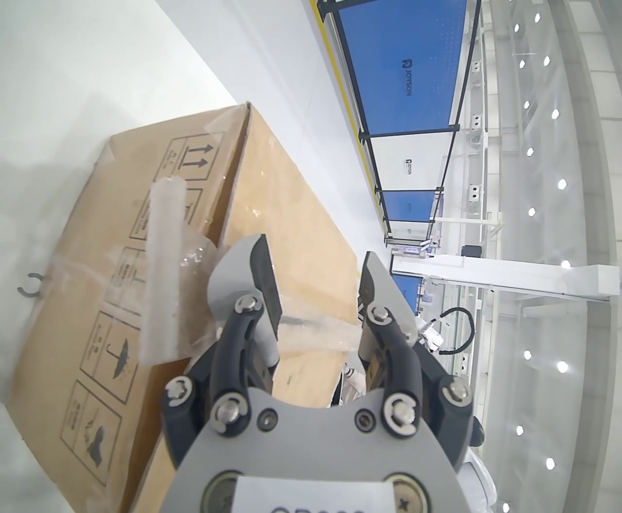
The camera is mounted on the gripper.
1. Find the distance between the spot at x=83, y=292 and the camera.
0.136 m
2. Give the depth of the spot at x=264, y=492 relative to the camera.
0.046 m
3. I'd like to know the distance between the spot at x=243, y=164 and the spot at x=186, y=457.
0.126 m
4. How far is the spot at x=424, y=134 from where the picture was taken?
2.703 m
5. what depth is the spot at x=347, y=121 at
2.465 m
